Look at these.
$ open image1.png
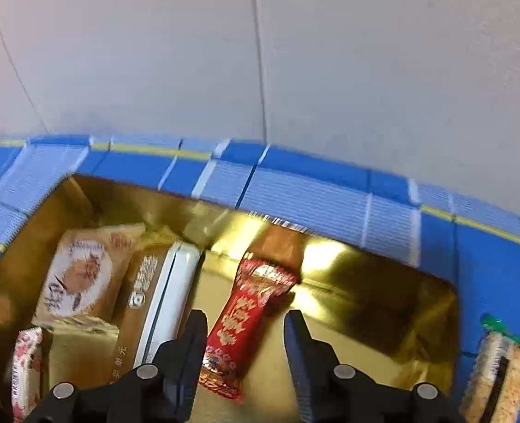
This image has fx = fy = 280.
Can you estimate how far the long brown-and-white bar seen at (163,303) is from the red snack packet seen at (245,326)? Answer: Roughly 54 mm
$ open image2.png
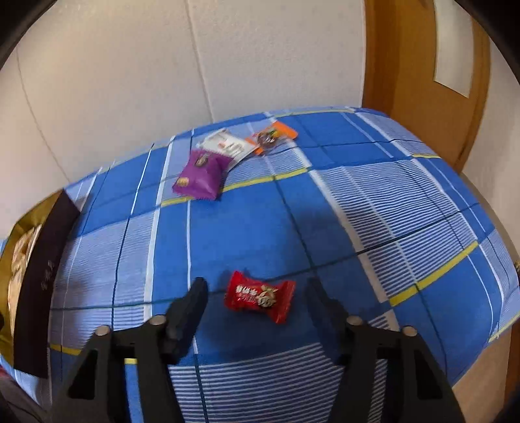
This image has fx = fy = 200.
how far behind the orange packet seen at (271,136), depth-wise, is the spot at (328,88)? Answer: Roughly 111 mm
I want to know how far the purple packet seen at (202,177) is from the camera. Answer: Roughly 188 mm
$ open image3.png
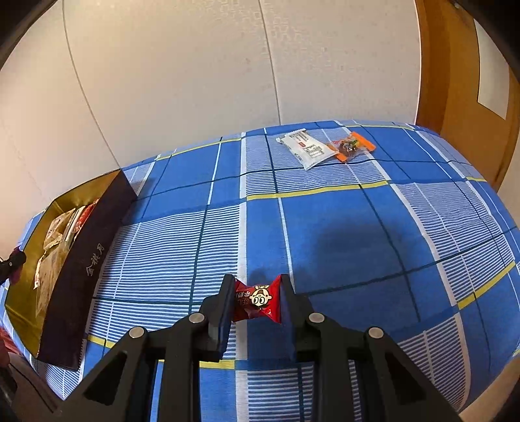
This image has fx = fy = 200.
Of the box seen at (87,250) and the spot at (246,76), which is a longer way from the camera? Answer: The spot at (246,76)
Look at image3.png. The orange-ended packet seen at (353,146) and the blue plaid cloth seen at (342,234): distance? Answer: Roughly 135 mm
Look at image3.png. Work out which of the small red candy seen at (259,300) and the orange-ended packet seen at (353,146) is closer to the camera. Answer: The small red candy
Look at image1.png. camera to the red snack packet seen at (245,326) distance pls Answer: Roughly 139 mm
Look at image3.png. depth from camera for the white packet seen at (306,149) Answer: Roughly 240 mm
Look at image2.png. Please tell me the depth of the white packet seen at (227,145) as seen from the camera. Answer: Roughly 240 mm
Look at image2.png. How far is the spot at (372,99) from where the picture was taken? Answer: Roughly 370 mm
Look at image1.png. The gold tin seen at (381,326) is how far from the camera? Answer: Roughly 149 mm
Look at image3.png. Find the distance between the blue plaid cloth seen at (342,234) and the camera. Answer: Roughly 161 mm
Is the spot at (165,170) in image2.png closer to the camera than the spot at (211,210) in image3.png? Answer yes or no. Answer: No
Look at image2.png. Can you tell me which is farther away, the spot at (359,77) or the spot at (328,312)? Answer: The spot at (359,77)
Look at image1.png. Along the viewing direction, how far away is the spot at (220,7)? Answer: Roughly 192 mm
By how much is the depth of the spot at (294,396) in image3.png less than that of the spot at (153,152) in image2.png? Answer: 198 mm
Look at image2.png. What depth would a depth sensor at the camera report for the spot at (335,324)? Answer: Roughly 70 mm
